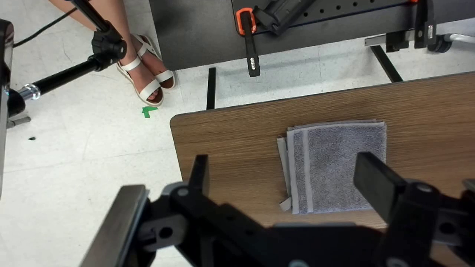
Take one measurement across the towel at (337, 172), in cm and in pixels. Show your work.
Physical size ≈ 17.7 cm
Opposite edges: (334, 122), (341, 211)
Apparent size = √((341 − 334)² + (211 − 122)²) = 89 px
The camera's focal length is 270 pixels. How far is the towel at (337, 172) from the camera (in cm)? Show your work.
Depth = focal length × physical size / apparent size = 270 × 17.7 / 89 = 53.7 cm
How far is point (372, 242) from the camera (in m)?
0.086
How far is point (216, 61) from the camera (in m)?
0.503
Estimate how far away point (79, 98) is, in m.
1.310
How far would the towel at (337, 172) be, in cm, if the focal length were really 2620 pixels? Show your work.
Depth = focal length × physical size / apparent size = 2620 × 17.7 / 89 = 521.1 cm
